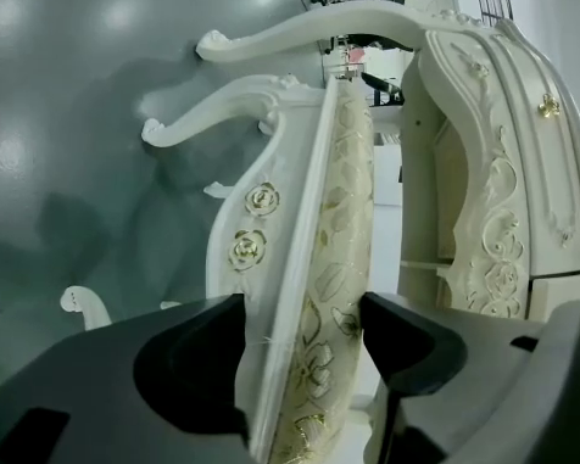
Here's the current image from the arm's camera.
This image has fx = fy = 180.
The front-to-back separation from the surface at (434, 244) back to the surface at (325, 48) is 1.040 m.
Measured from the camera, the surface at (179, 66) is 0.320 m away.
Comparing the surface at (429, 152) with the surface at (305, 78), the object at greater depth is the surface at (305, 78).
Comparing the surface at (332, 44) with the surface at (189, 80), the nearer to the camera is the surface at (189, 80).
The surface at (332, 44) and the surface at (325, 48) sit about 0.134 m from each other.
